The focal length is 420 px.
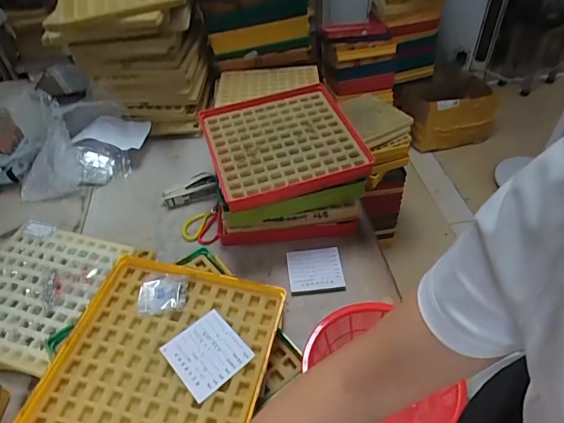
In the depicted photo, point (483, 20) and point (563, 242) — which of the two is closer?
point (563, 242)

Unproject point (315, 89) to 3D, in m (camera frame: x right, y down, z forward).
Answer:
(0.071, -0.255, 0.883)

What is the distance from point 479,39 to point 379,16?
0.804m

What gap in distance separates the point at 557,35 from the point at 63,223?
239.3cm

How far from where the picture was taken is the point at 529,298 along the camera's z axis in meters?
0.240

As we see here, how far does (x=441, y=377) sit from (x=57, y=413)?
0.468m

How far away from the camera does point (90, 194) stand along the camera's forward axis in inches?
38.23

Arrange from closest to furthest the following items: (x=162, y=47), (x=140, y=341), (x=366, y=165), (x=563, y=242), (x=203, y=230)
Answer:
(x=563, y=242)
(x=140, y=341)
(x=366, y=165)
(x=203, y=230)
(x=162, y=47)

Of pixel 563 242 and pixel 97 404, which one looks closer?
pixel 563 242

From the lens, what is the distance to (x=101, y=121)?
1.065 meters

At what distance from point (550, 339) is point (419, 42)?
6.108ft

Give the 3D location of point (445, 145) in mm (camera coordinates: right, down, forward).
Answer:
(770, -311, 1986)

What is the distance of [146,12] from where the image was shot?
0.953m

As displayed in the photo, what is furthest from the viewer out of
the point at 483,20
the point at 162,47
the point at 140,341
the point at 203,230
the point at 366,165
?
the point at 483,20

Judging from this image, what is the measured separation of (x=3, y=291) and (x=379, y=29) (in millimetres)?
1509

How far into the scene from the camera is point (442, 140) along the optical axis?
194.8 cm

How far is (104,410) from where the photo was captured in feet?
1.735

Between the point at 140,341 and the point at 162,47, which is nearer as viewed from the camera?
the point at 140,341

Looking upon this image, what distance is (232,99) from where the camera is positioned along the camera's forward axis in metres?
1.303

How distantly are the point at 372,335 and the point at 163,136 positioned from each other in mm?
920

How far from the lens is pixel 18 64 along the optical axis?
2130 mm

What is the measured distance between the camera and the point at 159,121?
3.696ft

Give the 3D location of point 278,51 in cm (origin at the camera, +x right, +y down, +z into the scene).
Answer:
(-0.8, -41.1, 108.4)
